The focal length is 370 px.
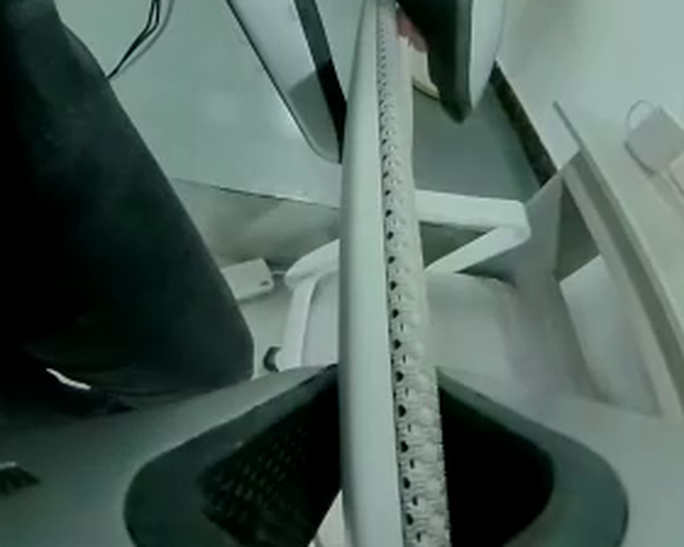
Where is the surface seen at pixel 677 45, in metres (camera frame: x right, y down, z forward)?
(0.816, -0.518, 0.560)

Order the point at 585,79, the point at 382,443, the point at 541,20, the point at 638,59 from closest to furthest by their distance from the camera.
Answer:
1. the point at 382,443
2. the point at 638,59
3. the point at 585,79
4. the point at 541,20

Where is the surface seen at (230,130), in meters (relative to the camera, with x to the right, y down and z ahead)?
(-0.265, -0.322, 0.800)

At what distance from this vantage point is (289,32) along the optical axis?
0.364 feet

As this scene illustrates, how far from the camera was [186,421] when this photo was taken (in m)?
0.076

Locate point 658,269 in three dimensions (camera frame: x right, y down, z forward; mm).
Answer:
(363, 13, 341)

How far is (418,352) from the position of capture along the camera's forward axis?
8.5 cm

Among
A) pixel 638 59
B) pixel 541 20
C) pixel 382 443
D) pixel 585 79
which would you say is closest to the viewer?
pixel 382 443

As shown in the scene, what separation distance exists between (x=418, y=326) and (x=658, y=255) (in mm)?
451

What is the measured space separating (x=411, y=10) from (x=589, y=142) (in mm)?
449

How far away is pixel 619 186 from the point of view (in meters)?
0.403

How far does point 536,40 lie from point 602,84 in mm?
402

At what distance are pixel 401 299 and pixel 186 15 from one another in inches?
50.41

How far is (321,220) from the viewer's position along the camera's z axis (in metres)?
0.826

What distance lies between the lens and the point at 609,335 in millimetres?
743

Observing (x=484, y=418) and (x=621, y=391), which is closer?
(x=484, y=418)

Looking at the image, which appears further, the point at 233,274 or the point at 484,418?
the point at 233,274

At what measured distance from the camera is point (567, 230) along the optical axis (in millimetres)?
669

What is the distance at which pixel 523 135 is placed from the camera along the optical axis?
3.711 ft

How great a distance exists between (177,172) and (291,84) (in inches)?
27.16

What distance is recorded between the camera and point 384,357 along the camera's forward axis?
3.39 inches

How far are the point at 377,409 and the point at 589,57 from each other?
124.7cm

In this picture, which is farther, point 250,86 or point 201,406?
point 250,86
